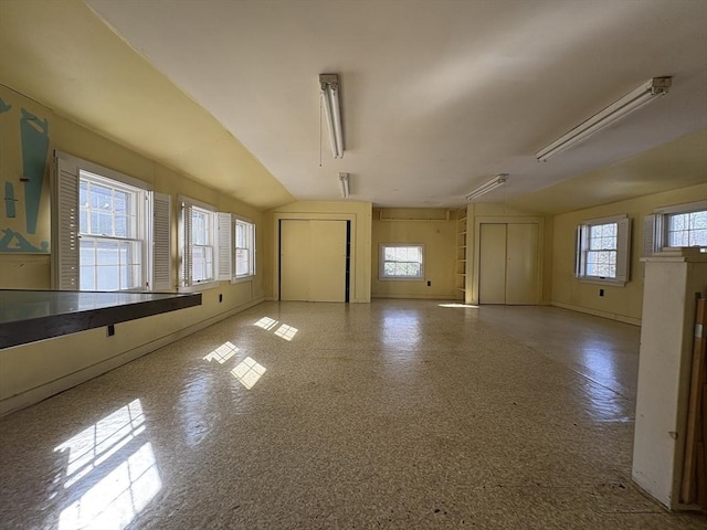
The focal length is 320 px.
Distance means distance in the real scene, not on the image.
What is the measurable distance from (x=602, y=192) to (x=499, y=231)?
8.67 feet

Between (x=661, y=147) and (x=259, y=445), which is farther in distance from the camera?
(x=661, y=147)

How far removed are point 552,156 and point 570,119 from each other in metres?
1.18

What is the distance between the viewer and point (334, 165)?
509cm

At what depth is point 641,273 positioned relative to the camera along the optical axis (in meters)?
5.91

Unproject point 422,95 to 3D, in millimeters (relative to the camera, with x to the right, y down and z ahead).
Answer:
(626, -1537, 2869)

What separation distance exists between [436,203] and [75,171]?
7460 mm

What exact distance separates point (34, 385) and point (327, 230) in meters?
6.54

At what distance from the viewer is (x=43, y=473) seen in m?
1.72

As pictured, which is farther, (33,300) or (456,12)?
(456,12)

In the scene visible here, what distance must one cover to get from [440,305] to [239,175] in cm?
571

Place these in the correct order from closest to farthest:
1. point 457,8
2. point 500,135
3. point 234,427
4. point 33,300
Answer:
point 33,300 < point 457,8 < point 234,427 < point 500,135

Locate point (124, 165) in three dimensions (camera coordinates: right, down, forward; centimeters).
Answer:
(-255, -111, 352)

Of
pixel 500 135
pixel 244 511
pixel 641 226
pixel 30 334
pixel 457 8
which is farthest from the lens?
pixel 641 226

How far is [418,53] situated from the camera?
2279 millimetres

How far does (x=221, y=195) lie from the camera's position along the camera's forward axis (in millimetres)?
5949

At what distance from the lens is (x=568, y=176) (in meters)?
5.55

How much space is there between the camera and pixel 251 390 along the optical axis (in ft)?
9.30

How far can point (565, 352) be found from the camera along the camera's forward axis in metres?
4.12

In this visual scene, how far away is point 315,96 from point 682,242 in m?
6.29

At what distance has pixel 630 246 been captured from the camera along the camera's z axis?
20.0 ft

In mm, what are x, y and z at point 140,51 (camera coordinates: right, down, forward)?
(-1519, -1527, 2262)

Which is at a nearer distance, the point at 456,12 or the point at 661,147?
the point at 456,12
